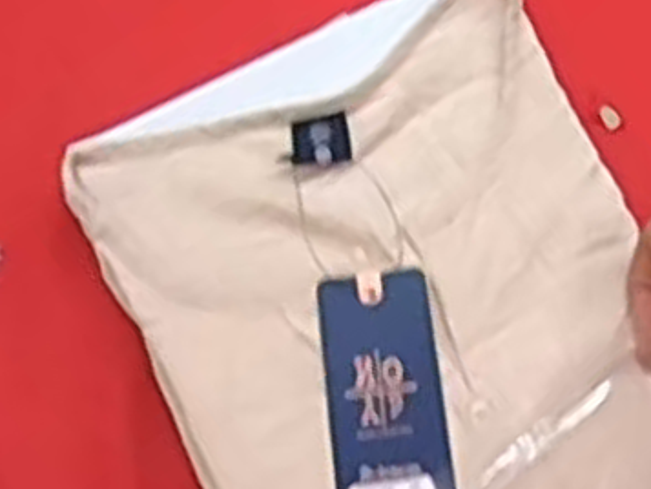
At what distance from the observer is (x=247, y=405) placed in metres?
0.525

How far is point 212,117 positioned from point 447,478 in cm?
18.6

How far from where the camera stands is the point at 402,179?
55.0 centimetres

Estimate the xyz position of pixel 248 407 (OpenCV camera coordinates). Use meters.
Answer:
(-0.030, 0.066, 0.525)

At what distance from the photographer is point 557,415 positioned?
52.1cm

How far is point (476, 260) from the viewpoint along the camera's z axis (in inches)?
21.02

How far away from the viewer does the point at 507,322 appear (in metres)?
0.529

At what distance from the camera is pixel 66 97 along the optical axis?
635 millimetres

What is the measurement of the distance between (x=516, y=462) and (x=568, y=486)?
2.4 cm

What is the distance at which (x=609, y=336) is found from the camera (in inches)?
20.74

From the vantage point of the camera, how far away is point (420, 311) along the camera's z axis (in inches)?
20.90

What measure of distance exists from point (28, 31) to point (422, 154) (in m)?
0.218

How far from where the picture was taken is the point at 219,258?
0.546 metres

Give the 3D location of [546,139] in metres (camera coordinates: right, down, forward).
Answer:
(0.098, -0.046, 0.550)

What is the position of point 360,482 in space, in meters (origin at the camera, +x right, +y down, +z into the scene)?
(0.015, 0.096, 0.520)

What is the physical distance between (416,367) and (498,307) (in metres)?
0.043
